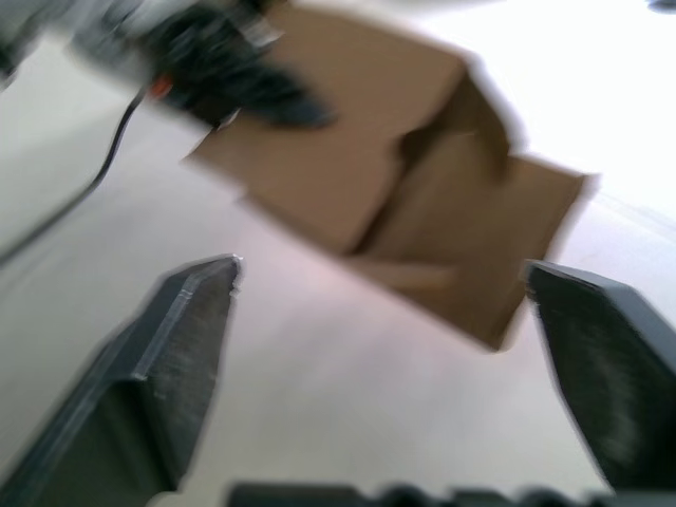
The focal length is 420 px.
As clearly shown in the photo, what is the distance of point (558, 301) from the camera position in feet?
0.289

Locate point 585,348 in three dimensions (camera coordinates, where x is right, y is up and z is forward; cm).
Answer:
(4.6, -1.7, 7.7)

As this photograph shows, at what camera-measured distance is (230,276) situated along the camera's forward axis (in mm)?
95

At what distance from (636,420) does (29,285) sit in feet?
0.980

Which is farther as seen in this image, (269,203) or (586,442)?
(269,203)

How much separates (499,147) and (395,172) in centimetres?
5.5

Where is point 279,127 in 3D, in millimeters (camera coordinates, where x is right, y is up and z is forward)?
(-29, 61, 199)

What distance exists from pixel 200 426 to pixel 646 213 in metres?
0.284

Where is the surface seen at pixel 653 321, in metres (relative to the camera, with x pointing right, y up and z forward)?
(0.050, -0.011, 0.066)

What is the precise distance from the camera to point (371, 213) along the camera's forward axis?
17.8 centimetres

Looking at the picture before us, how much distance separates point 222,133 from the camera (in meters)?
0.208

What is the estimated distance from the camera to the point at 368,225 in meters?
0.181

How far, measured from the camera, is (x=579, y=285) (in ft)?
0.262

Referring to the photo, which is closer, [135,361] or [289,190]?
[135,361]

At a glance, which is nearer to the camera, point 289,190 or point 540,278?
point 540,278

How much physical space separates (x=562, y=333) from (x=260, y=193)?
141mm

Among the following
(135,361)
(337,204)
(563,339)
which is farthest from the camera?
(337,204)

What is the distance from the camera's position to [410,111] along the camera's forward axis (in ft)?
0.602

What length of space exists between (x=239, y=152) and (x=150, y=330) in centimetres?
15.1

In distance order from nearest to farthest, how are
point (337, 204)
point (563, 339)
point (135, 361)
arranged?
point (135, 361) → point (563, 339) → point (337, 204)

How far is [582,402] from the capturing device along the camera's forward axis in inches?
3.08

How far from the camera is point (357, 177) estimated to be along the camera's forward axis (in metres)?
0.182
